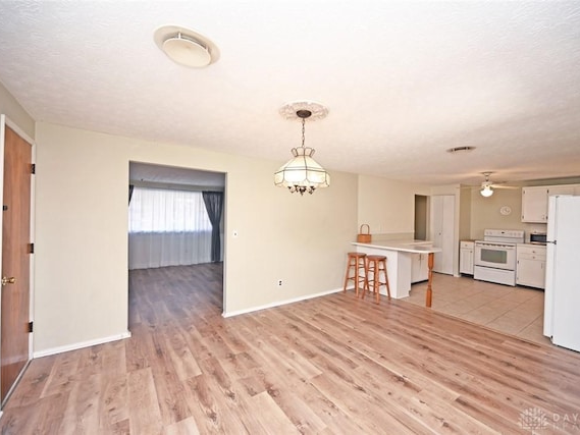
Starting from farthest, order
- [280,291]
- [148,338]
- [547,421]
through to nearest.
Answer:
1. [280,291]
2. [148,338]
3. [547,421]

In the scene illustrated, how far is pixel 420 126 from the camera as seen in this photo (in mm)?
2554

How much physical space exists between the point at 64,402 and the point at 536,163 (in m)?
6.34

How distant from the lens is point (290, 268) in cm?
455

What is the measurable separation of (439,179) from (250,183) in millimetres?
4354

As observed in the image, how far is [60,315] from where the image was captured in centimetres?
295

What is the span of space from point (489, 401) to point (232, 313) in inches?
122

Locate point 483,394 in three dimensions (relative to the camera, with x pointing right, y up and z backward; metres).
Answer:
(1.58, -1.45, -2.07)

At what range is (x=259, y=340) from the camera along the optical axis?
3149 mm

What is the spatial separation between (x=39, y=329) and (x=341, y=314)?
353 centimetres

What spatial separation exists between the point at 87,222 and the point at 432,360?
397cm

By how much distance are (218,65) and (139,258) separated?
7163 mm

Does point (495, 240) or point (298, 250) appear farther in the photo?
point (495, 240)

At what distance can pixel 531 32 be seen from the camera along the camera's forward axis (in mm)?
1198

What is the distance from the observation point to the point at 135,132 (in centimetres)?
305

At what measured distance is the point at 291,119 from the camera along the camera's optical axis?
242 centimetres

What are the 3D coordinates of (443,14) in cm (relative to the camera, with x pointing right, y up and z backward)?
(68, 90, -113)

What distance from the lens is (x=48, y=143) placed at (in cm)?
287

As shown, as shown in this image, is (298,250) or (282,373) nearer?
(282,373)

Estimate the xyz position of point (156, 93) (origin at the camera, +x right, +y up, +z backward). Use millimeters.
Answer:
(-991, 931, -2043)

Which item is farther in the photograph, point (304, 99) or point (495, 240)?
point (495, 240)

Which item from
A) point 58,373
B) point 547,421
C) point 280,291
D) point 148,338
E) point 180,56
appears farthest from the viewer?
point 280,291

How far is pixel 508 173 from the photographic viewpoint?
15.9 ft
